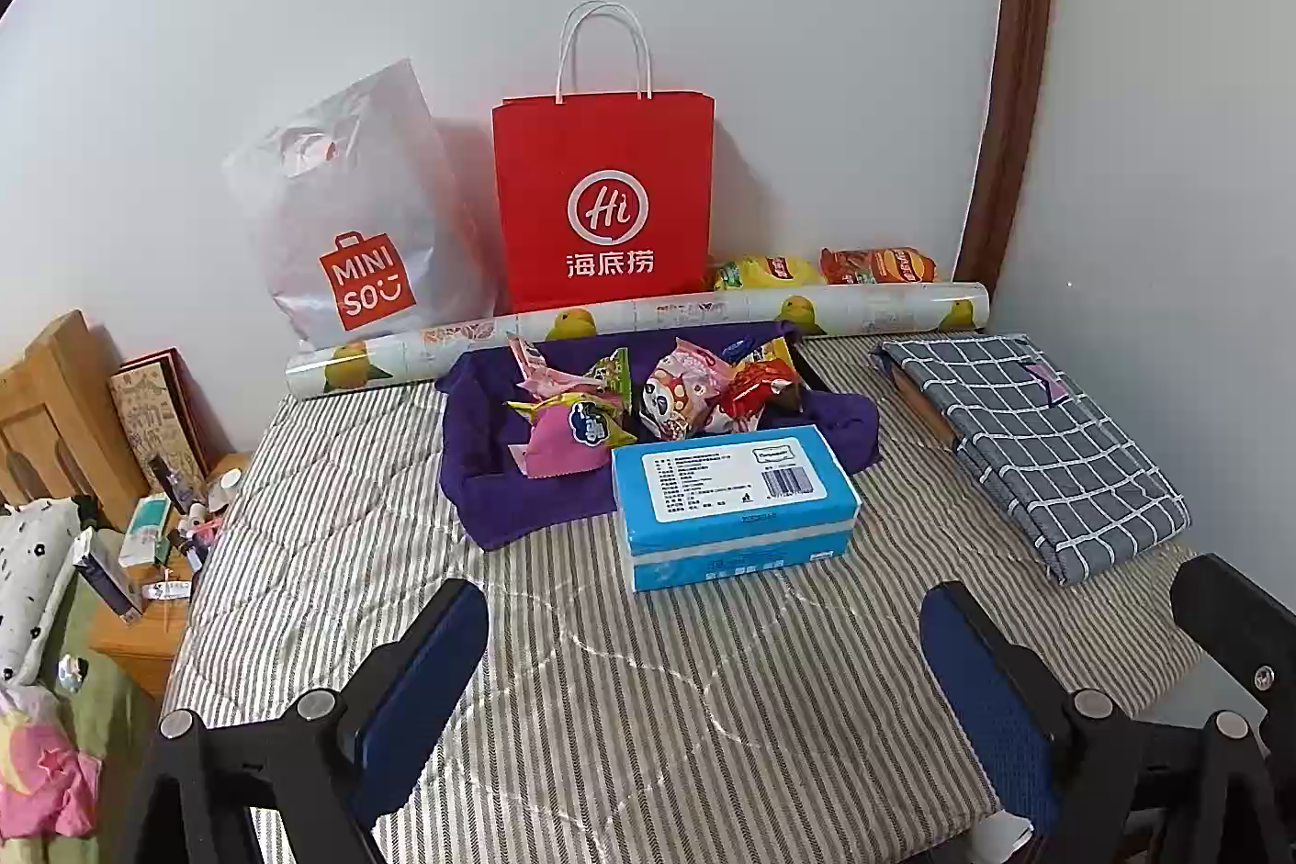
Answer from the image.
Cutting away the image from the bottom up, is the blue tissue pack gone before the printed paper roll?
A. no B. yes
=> B
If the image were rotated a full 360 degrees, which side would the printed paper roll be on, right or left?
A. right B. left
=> B
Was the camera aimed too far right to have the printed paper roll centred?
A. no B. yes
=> B
